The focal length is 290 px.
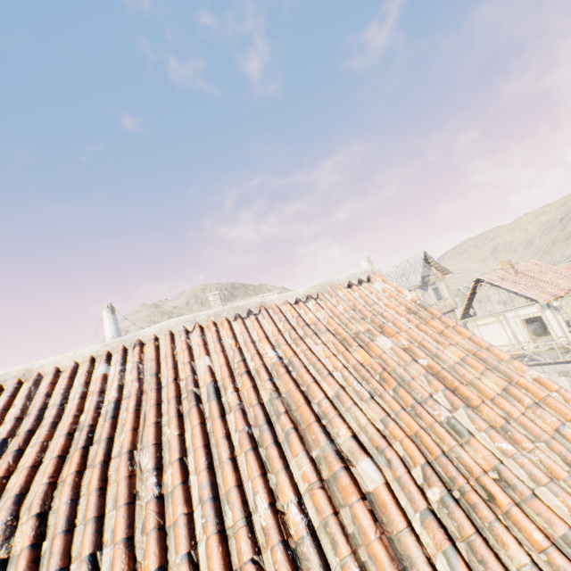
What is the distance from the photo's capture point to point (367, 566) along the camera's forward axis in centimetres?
173

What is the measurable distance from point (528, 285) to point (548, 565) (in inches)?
907

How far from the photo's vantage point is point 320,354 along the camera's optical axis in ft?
10.8

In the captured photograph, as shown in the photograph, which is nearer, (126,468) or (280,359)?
(126,468)

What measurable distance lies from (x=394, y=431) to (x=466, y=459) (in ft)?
1.70

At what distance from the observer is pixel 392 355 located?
126 inches

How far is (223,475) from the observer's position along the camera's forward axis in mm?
2229

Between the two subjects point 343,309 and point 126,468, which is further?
point 343,309

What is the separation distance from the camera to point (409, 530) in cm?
184

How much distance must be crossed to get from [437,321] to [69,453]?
4136 mm

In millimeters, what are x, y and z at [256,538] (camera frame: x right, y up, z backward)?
(-191, -1665, -1880)

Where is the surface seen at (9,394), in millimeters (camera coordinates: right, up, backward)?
(-2996, -1186, -3098)

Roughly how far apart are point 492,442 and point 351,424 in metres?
1.11

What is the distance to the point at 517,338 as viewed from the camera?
19828 mm

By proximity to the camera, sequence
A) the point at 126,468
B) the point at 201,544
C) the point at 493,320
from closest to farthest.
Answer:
the point at 201,544 → the point at 126,468 → the point at 493,320

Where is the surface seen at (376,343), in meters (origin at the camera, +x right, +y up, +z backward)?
(1.08, -0.69, -3.39)

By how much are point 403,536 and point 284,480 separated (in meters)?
0.84

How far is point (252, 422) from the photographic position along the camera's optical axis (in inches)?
104

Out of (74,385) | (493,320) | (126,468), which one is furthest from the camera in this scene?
(493,320)

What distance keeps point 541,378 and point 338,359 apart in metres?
1.91

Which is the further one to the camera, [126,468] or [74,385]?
[74,385]

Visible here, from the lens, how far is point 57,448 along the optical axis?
2.50 meters

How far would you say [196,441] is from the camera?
2.46m
